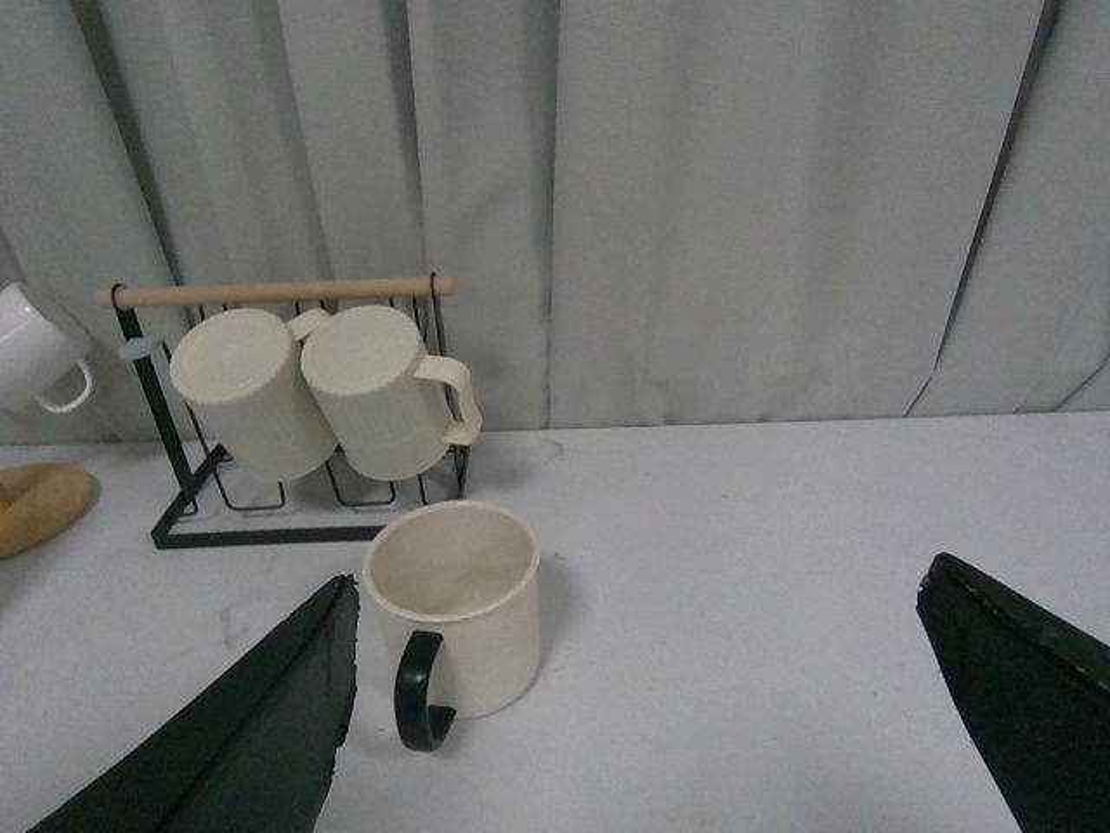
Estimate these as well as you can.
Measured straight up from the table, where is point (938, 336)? about 0.095 meters
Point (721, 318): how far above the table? about 0.115 meters
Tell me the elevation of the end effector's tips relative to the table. about 0.261 meters
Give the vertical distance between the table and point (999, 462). about 0.000 meters
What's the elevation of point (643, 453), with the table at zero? about 0.000 meters
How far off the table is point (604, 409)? about 0.022 meters
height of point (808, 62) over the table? about 0.299 meters
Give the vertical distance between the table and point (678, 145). about 0.251 meters
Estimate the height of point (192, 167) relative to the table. about 0.244 meters
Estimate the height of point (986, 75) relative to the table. about 0.290 meters
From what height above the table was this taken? about 0.332 meters
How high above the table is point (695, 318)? about 0.115 meters
